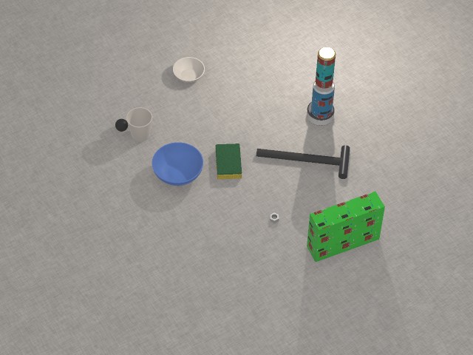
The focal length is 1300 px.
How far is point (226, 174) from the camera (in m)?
3.883
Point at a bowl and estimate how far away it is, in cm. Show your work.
Position in the image: (177, 163)
Edges: (152, 163), (202, 163)
Span in pixels = 202 − 152 = 50 px
True span ≈ 15.1 cm
Distance = focal length × true span ÷ span in pixels = 1300 × 15.1 ÷ 50 = 392.6 cm
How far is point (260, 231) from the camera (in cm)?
379.0
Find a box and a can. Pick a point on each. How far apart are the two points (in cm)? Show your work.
Box: at (345, 226), depth ≈ 364.3 cm
Can: at (322, 100), depth ≈ 393.5 cm
Offset across the image ≈ 37.3 cm
Depth offset = 393.5 − 364.3 = 29.2 cm
Distance = √(offset across the image² + depth offset²) = √(37.3² + 29.2²) = 47.4 cm
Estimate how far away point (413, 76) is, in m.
4.159
